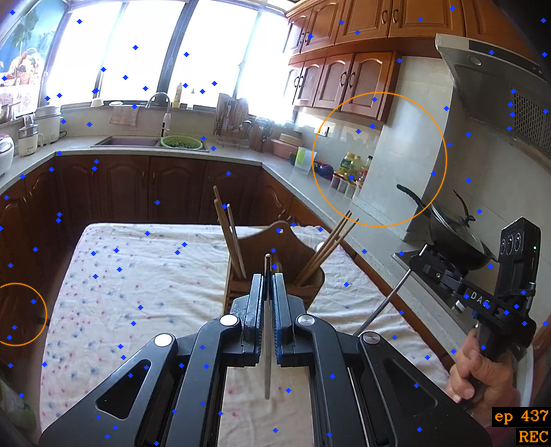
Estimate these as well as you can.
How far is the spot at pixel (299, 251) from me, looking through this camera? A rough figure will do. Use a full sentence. The distance from the camera to the spot at pixel (299, 251) is 14 inches.
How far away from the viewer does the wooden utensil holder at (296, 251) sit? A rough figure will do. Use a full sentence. The wooden utensil holder at (296, 251) has a depth from the camera of 14 inches.
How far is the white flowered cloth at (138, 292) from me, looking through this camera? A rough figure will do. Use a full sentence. Along the camera's viewing axis, the white flowered cloth at (138, 292) is 13 inches out.
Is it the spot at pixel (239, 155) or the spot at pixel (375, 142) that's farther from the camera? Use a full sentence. Between the spot at pixel (375, 142) and the spot at pixel (239, 155), the one that lies farther from the camera is the spot at pixel (239, 155).
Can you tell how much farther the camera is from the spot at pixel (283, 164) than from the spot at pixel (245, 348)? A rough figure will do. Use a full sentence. The distance from the camera to the spot at pixel (283, 164) minus the distance to the spot at pixel (245, 348) comes out to 54 inches.
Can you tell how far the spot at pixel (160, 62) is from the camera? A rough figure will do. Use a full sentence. The spot at pixel (160, 62) is at a depth of 50 inches.
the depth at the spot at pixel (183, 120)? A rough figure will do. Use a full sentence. The depth of the spot at pixel (183, 120) is 58 inches.
